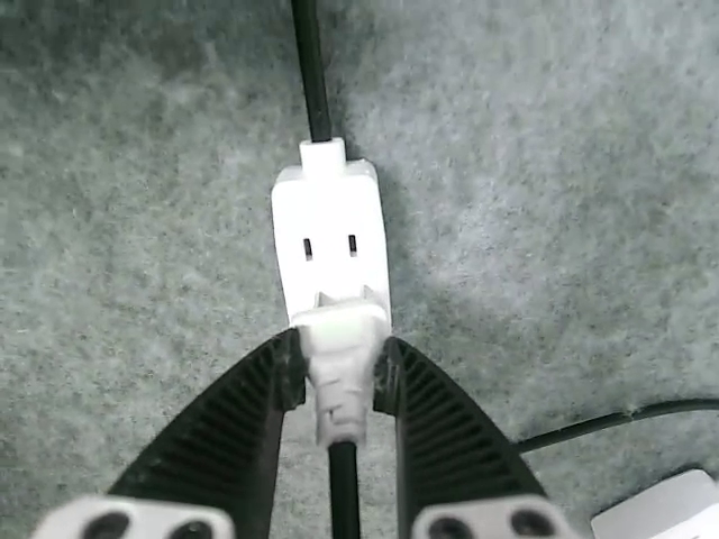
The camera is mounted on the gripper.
From the white outlet socket located at (328,240), how far is the surface at (636,302) in centimetres? Digits only. Answer: 10.2
Of the surface at (407,508) and the white plug located at (338,349), which is a longer way from the camera? Answer: white plug located at (338,349)
I need the depth offset of the white outlet socket located at (328,240) relative to the surface at (457,399), please. In centimetres, please. Digits only. Answer: 3.2
What's the distance from my viewpoint to the surface at (636,302) in centimetres? Digits only. Answer: 16.2
What's the distance between the surface at (473,256) and the white plug located at (338,349) in centimetres? Digits only. Answer: 5.9
What's the length of the vector from the surface at (407,508) to the surface at (265,322) in centimetres? Digits only. Answer: 9.7
Estimate the distance between the camera and the surface at (188,340). In centimetres, please. Digits only. Answer: 16.8
